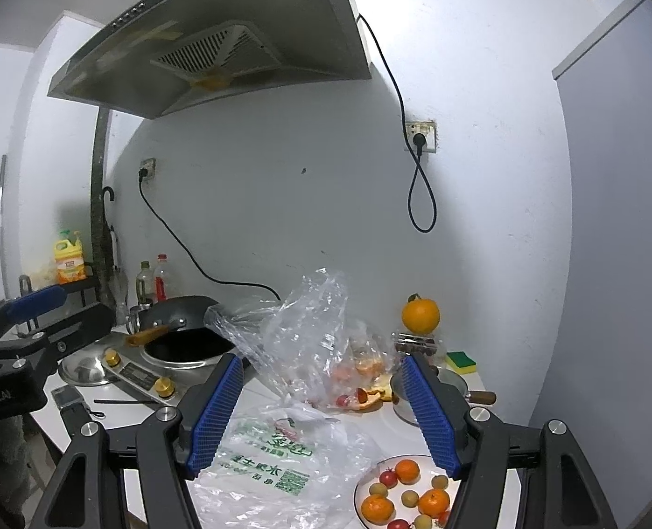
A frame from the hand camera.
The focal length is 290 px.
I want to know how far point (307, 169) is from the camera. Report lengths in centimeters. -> 80.9 cm
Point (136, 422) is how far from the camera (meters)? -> 0.432 m
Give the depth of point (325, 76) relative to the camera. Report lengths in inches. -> 29.1 in
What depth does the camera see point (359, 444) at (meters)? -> 0.384 m
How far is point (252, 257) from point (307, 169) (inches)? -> 12.6 in
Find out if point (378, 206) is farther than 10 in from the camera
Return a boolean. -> true
